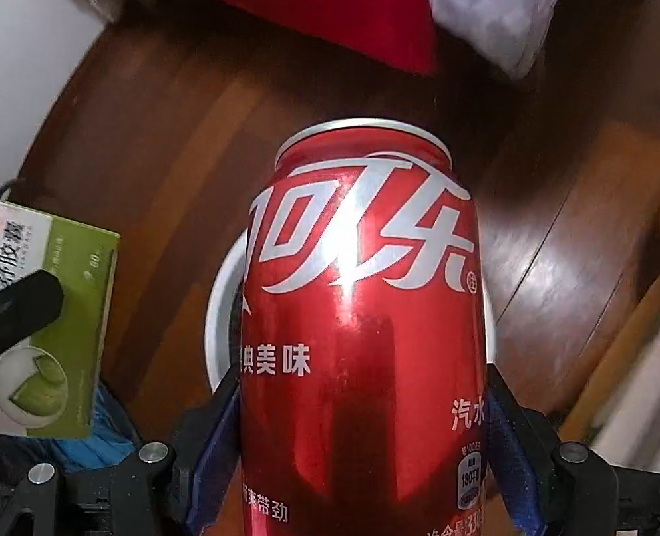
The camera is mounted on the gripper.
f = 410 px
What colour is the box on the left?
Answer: The box is green and white.
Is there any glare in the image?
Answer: Yes, on the can's front
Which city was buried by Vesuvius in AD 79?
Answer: Pompeii
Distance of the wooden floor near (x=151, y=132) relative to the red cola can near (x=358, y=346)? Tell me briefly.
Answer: Looks like 104.8 centimetres.
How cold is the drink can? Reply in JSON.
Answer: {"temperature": null, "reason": "can't tell from the photo"}
